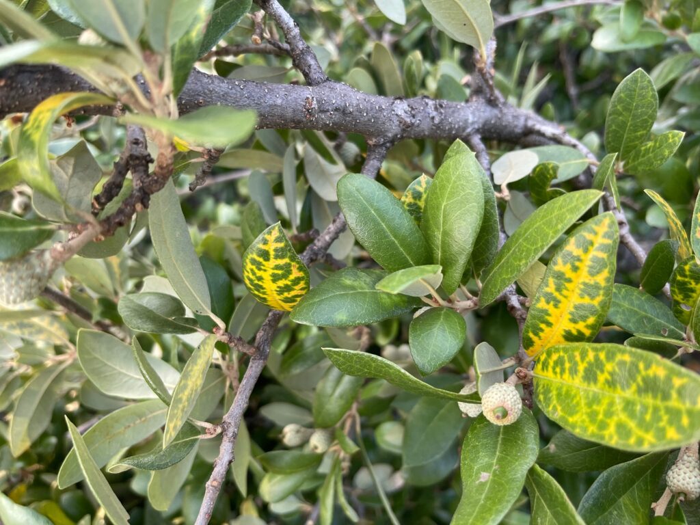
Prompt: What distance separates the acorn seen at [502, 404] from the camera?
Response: 197 millimetres

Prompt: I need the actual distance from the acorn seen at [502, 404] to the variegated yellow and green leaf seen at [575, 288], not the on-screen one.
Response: 37 millimetres

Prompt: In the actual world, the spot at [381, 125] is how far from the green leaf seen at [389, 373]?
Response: 105 millimetres

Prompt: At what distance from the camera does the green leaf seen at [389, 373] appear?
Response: 202 millimetres

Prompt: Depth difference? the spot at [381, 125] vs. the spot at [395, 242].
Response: 49 millimetres

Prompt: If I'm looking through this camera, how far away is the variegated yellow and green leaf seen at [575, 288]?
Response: 194 millimetres

